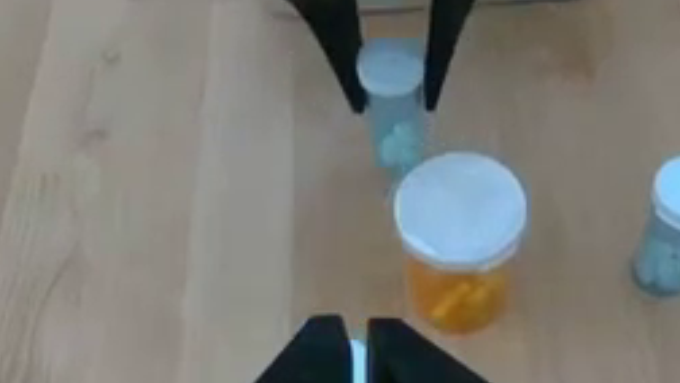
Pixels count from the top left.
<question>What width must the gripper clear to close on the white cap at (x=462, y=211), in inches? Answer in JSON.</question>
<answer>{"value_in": 1.8}</answer>
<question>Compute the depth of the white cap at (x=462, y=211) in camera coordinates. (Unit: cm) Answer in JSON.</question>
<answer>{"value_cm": 30.0}</answer>
